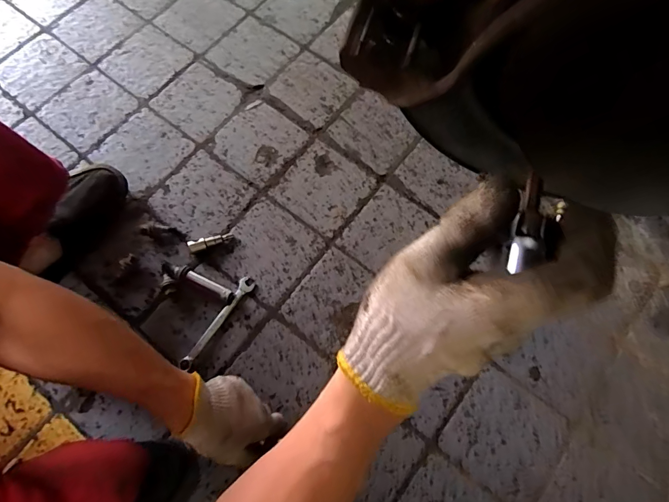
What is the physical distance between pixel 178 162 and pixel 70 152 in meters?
0.209

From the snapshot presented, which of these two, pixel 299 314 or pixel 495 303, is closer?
pixel 495 303

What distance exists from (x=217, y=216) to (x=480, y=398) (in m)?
0.523

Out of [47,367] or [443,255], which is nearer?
[443,255]

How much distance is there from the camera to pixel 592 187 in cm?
28.3

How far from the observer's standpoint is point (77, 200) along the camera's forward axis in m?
0.616

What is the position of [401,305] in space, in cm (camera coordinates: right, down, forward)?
(3.6, 3.0, 21.5)

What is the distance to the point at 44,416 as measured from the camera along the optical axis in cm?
56.8

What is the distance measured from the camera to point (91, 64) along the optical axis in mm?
783

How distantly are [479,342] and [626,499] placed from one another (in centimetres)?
56.8

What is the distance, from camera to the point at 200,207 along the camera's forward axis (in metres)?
0.686

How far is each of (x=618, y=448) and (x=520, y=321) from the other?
55.7cm

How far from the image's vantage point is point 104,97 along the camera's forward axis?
0.760 m

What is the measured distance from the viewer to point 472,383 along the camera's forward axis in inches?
23.68

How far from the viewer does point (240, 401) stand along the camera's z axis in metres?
0.500

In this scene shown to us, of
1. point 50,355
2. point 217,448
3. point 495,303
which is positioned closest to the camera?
point 495,303

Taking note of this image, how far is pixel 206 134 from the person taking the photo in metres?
0.736

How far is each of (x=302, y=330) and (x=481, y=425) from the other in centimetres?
30.4

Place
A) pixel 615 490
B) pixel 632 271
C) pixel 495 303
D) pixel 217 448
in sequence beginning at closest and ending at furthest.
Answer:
pixel 495 303 < pixel 217 448 < pixel 615 490 < pixel 632 271

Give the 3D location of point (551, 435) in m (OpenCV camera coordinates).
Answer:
(0.319, 0.272, 0.581)

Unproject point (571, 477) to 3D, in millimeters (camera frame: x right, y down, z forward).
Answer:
(337, 323, 565)

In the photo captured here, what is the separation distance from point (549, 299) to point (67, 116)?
88.6cm

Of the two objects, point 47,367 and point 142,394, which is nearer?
point 47,367
